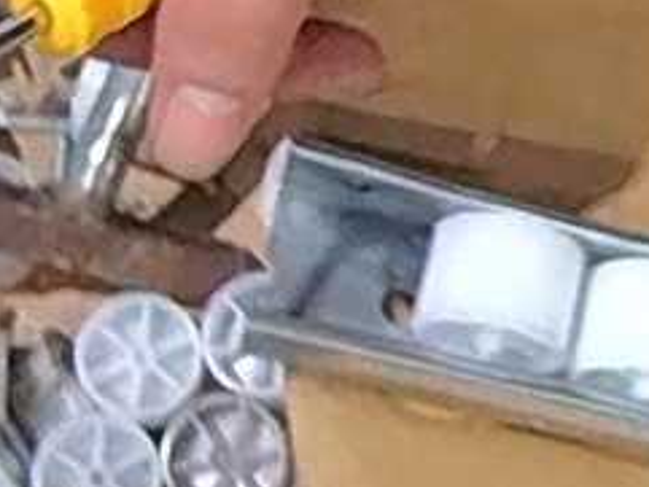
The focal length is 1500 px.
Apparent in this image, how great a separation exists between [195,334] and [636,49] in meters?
0.145

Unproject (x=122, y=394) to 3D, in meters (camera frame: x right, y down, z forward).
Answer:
(-0.056, 0.042, 0.420)

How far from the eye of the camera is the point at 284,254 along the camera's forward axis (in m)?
0.357

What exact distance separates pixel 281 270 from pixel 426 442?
0.053 m

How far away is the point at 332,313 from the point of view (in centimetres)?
35.6

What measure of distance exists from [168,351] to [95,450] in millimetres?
34

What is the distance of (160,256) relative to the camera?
0.419 m

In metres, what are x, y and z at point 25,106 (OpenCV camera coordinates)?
(-0.092, -0.042, 0.463)

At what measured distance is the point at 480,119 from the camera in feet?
1.236

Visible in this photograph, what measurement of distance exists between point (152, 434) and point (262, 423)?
31 mm

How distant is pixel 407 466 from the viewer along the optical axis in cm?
34.9

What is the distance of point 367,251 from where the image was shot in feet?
1.180

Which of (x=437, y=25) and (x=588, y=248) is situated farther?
(x=437, y=25)

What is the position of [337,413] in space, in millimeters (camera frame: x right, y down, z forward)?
(3, 39, 351)

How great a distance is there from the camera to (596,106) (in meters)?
0.386

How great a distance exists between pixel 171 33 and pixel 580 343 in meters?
0.119

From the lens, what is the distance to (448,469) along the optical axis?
35.3 cm

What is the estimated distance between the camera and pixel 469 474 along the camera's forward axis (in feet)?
1.161

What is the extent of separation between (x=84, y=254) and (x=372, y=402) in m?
0.105
